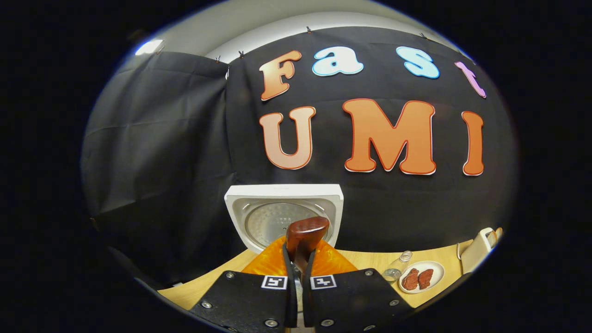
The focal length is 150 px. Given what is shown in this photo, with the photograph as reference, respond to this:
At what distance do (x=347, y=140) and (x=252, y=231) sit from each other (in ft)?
1.576

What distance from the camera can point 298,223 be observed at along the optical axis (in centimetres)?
10.8

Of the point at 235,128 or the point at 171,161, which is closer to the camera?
the point at 171,161

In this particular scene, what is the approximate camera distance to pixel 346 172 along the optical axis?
1.863 feet

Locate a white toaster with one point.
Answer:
(476, 252)

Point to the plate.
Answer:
(420, 277)

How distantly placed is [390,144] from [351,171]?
0.200m

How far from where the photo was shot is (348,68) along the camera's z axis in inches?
18.70

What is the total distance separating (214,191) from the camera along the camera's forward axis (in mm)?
805

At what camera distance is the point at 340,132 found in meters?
0.554

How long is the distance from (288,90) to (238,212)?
0.654 m

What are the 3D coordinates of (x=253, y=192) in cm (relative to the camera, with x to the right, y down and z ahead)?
(-8.4, 4.8, 26.5)

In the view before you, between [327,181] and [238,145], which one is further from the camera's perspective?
[238,145]

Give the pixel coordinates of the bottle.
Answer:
(397, 268)

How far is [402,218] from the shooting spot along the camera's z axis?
0.480 m

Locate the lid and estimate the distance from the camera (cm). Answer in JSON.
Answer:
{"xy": [283, 215], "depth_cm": 28.6}

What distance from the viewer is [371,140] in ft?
1.629

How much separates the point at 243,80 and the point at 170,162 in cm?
74.7

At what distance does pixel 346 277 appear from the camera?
6.1 centimetres

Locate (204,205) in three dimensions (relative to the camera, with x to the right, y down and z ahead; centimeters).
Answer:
(-54.9, 23.7, 72.2)

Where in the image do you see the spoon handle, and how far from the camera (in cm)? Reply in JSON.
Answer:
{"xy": [305, 233], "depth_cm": 9.7}
